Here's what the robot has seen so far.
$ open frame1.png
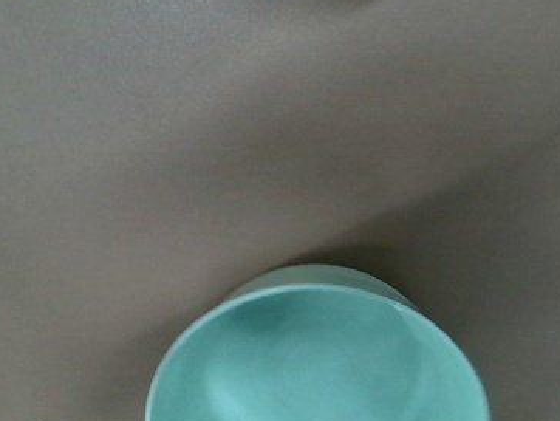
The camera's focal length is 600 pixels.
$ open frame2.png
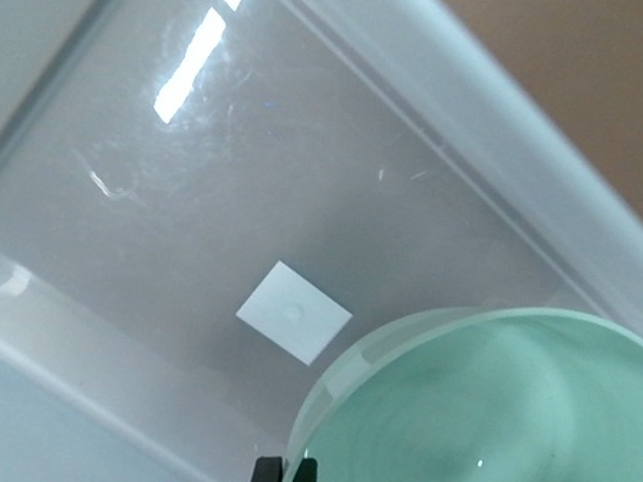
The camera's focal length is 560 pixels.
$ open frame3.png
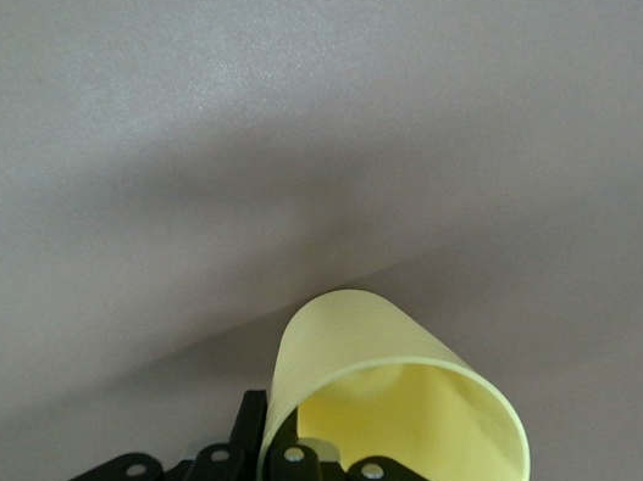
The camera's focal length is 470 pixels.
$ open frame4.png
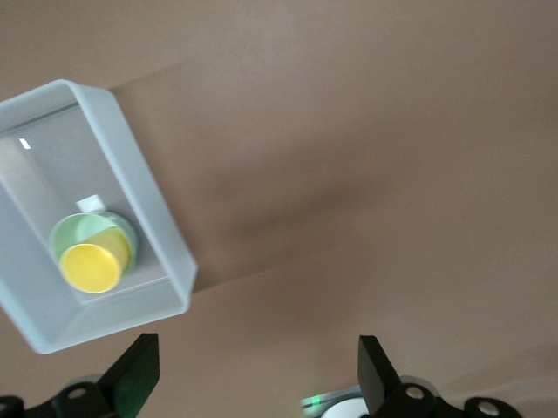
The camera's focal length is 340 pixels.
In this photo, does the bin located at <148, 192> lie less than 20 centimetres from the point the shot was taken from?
no

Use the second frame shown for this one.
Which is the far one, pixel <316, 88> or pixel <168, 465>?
pixel <168, 465>

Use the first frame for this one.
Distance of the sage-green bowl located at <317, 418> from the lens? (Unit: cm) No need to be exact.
26 centimetres

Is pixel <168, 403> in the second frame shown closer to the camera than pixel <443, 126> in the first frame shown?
no

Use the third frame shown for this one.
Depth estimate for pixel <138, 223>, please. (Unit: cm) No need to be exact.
19 centimetres

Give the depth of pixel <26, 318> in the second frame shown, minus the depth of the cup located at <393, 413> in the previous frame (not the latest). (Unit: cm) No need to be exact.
6 centimetres

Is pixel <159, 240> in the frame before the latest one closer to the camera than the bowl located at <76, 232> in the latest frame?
yes

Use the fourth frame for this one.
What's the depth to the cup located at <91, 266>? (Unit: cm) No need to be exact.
45 centimetres

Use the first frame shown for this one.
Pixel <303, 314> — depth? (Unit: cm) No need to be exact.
24 centimetres

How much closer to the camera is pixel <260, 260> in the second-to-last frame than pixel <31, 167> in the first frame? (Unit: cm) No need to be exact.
3 centimetres

